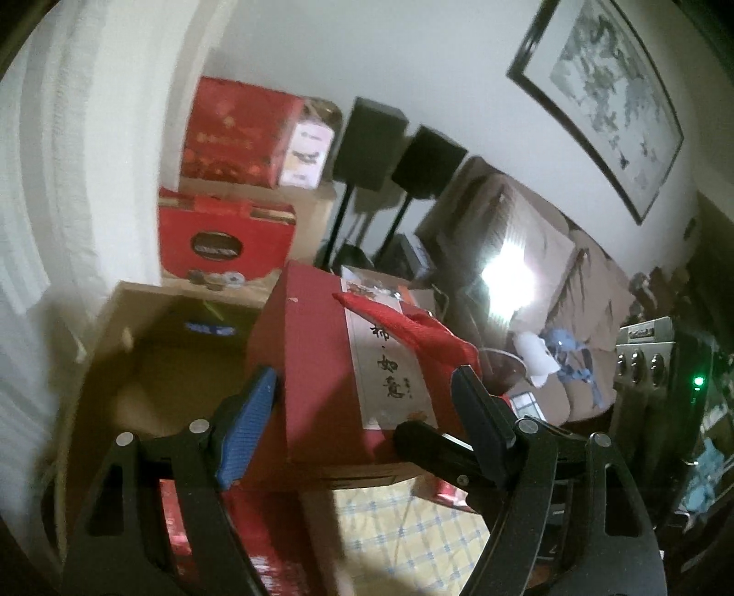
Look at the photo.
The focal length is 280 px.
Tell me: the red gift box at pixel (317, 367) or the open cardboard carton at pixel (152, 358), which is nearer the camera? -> the red gift box
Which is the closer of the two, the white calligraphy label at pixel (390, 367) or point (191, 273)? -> the white calligraphy label at pixel (390, 367)
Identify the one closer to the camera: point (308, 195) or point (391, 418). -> point (391, 418)
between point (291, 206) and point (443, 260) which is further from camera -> point (443, 260)
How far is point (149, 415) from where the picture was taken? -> 24.2 centimeters
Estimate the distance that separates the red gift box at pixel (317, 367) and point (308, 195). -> 56.5 centimeters
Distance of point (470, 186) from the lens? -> 101.1 centimeters
